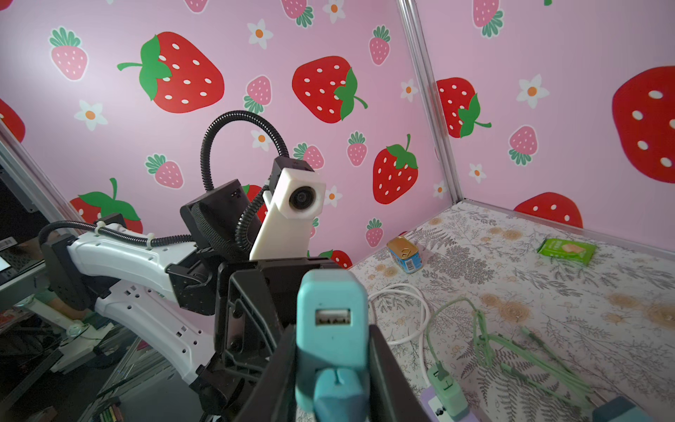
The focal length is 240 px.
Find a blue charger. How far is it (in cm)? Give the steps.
Location: (331, 331)
Edges: (296, 345), (368, 345)
Size in pixels = 368 - 296 = 72 px
Actual size ≈ 2.4 cm
Depth = focal length * actual size / size in pixels = 240 * 2.4 / 72 = 8.0 cm
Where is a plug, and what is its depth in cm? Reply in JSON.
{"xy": [448, 390], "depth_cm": 29.3}
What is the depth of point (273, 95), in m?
0.646
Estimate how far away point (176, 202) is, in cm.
64.1
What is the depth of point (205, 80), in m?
0.599
